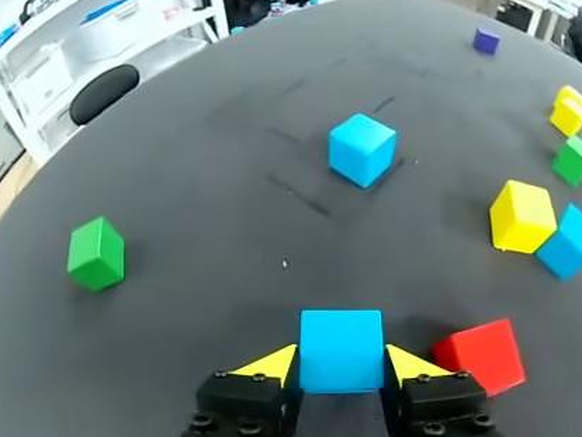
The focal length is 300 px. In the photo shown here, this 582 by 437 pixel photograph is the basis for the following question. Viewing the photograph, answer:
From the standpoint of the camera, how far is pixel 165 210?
0.643 feet

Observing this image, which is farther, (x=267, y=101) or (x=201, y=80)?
(x=201, y=80)

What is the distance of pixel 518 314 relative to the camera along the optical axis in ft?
0.394

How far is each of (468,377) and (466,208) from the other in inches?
5.02

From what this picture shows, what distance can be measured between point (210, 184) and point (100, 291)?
0.108m

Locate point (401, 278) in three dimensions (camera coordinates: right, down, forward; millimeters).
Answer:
(57, 32, 145)

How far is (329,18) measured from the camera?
39.8 centimetres

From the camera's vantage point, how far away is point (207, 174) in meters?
0.209

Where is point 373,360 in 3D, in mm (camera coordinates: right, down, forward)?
(27, 49, 91)

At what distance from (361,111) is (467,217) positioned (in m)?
0.125

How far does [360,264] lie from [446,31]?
1.429 feet

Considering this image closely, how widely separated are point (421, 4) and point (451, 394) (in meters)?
0.686

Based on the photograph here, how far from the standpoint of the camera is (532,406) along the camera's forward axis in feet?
0.292

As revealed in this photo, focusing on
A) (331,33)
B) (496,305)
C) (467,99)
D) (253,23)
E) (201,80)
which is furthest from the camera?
(253,23)

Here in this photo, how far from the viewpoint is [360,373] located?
0.294ft

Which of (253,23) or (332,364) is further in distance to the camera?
(253,23)

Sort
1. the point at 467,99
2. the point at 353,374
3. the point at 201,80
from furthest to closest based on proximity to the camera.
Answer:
the point at 201,80
the point at 467,99
the point at 353,374

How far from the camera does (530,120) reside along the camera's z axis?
21.4 centimetres

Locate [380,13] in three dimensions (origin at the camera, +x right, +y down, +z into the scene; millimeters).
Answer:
(138, -367, 414)

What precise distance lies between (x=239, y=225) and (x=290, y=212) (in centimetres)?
3.2

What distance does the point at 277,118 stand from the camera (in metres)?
0.238

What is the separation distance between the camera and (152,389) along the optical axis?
0.415ft

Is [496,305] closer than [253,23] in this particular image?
Yes
